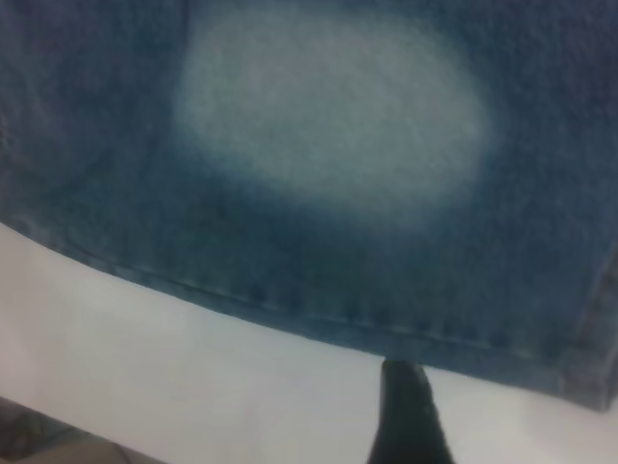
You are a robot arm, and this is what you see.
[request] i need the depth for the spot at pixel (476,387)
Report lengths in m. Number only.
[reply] 0.303
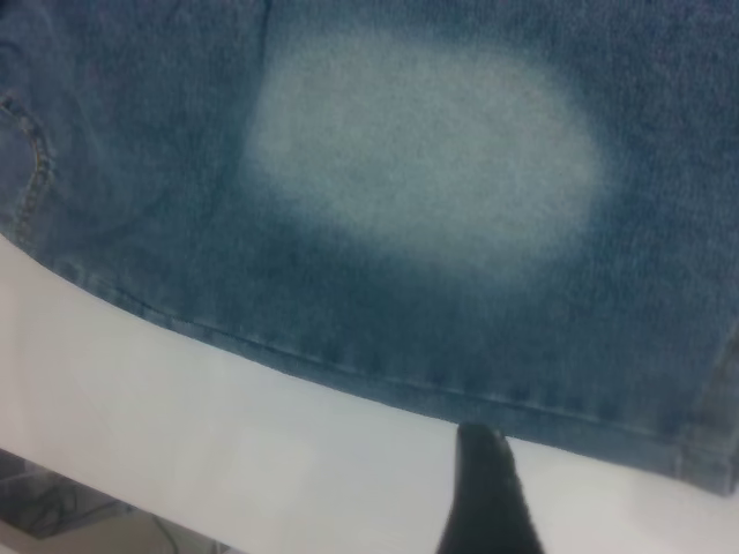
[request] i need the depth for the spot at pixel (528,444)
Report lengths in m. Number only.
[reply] 0.113
